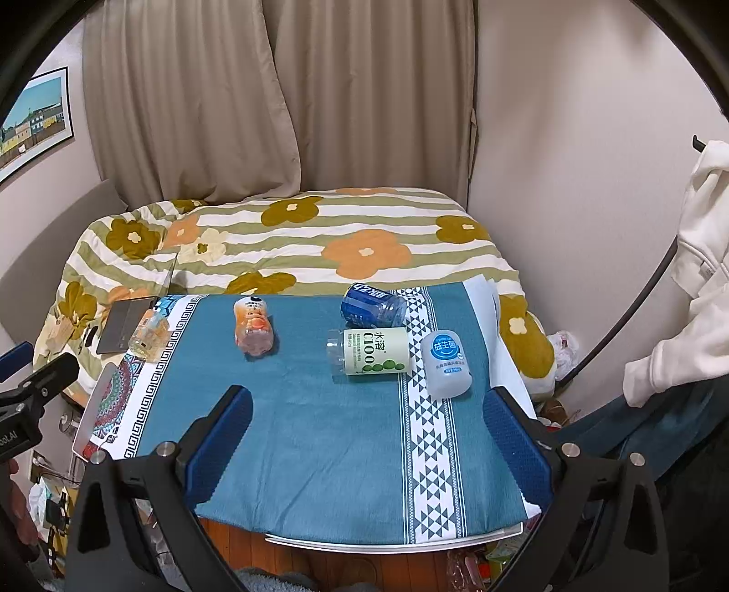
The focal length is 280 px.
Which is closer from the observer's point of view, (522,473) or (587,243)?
(522,473)

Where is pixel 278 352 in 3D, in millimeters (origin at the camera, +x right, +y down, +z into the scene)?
(-134, 65, 419)

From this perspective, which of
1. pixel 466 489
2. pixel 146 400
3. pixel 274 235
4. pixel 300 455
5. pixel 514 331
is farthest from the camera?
pixel 274 235

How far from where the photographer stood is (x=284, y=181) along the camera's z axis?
1.290 meters

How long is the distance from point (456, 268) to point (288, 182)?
0.960 meters

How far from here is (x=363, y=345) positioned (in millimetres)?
353

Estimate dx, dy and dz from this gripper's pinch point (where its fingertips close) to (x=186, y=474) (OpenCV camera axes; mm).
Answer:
(-52, 10, -72)

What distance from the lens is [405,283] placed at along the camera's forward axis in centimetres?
80.2

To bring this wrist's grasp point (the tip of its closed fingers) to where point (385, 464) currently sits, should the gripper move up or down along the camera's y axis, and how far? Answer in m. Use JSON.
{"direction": "down", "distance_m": 0.146}

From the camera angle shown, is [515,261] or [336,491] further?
[515,261]

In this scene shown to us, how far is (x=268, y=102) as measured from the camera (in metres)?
0.938

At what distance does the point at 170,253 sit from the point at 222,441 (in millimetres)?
1250

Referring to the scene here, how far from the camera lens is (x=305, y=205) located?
1137 millimetres

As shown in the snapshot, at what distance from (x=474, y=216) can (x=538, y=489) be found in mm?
1492

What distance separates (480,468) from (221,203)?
169.1cm

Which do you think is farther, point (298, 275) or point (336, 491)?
point (298, 275)

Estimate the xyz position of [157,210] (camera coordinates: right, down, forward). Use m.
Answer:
(-1.156, -0.560, 1.172)

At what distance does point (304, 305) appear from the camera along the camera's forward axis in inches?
19.41

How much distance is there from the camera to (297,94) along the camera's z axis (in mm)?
1011

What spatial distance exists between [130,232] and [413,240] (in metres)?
1.317

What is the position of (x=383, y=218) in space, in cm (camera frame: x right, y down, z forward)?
(7.5, -36.6, 107.1)

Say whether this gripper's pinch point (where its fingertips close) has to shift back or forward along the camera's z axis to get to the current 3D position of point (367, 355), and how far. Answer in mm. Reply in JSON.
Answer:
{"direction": "forward", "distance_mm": 221}

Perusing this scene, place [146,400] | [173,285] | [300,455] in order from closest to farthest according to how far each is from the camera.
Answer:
[300,455] < [146,400] < [173,285]

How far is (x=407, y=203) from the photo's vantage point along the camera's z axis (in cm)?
116.7

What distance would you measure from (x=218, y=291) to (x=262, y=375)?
1.830ft

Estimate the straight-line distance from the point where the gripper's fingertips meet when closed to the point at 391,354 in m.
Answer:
0.226

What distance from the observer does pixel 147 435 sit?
299 millimetres
